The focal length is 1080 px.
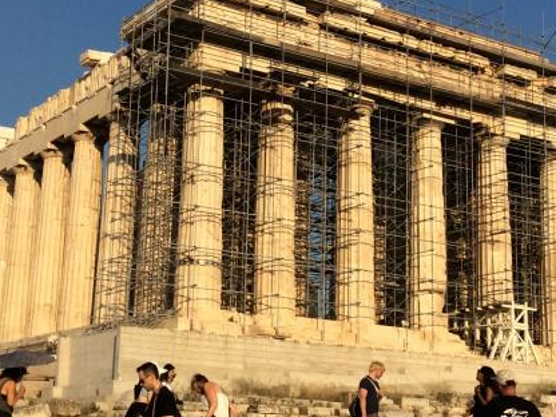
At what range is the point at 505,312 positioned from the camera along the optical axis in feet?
126

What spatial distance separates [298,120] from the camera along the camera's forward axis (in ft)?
122

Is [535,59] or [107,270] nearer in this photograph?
[107,270]

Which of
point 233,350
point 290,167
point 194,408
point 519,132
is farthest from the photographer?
point 519,132

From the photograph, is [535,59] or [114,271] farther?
[535,59]

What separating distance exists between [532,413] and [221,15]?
24915 millimetres

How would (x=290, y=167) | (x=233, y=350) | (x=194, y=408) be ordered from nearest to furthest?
(x=194, y=408) < (x=233, y=350) < (x=290, y=167)

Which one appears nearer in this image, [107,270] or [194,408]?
[194,408]

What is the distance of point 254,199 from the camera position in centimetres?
3937

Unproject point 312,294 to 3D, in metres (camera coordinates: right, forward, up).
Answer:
(1.35, 42.73, -3.40)

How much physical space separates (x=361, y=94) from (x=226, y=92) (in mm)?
4953

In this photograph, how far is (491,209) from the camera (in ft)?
129

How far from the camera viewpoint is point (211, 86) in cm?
3330

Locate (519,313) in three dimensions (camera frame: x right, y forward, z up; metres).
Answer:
(8.69, 39.03, -3.78)

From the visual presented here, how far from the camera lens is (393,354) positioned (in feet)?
104

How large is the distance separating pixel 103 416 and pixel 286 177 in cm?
1315

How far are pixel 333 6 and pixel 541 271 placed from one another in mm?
13268

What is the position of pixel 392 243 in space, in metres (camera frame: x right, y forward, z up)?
(4.55, 43.12, -1.41)

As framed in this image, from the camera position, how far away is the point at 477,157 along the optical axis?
4142cm

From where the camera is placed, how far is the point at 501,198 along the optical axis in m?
39.4

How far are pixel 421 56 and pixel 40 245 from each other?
50.7 feet

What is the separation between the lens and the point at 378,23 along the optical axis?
37820 millimetres

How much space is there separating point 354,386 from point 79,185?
13.1 m
